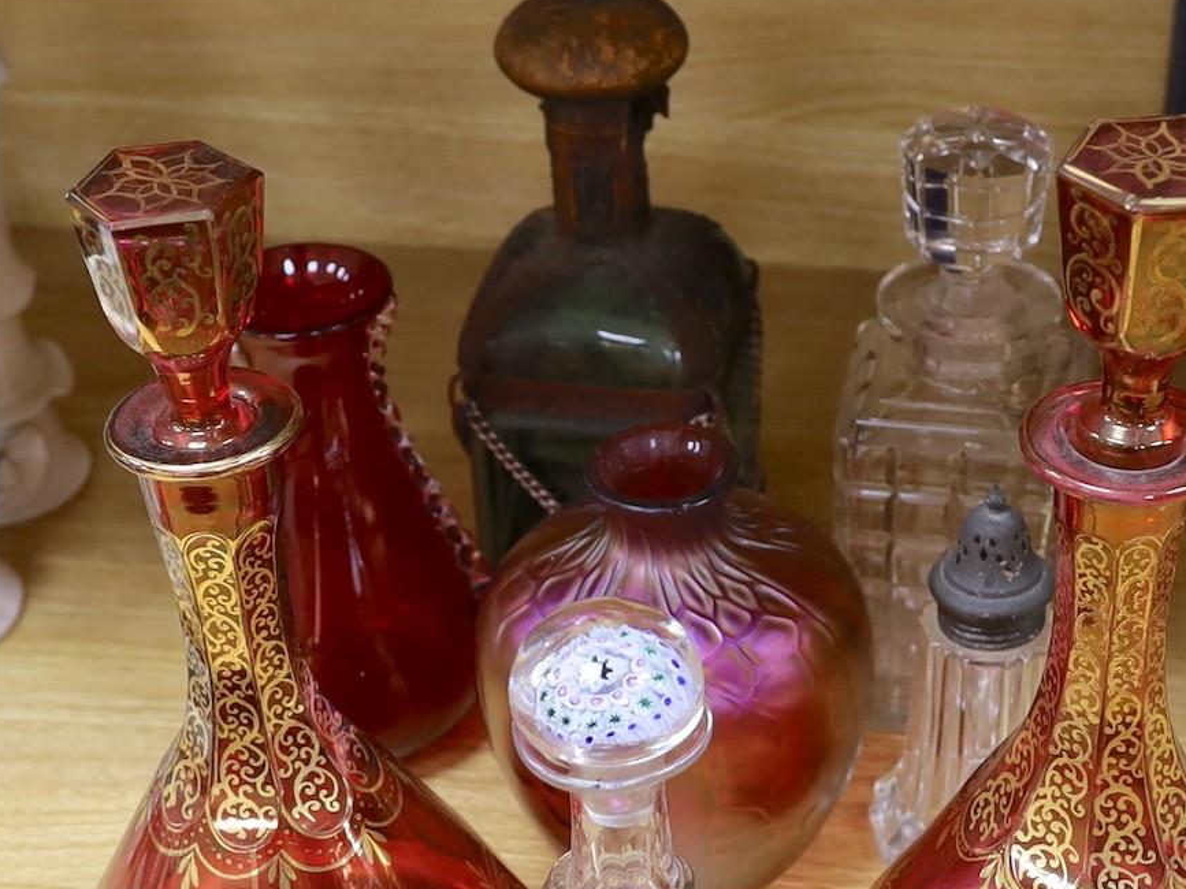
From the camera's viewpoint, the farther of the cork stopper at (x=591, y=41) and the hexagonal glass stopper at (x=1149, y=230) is the cork stopper.
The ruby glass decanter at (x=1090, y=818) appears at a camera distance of 82.5 cm.
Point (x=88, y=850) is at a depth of 100.2 cm.
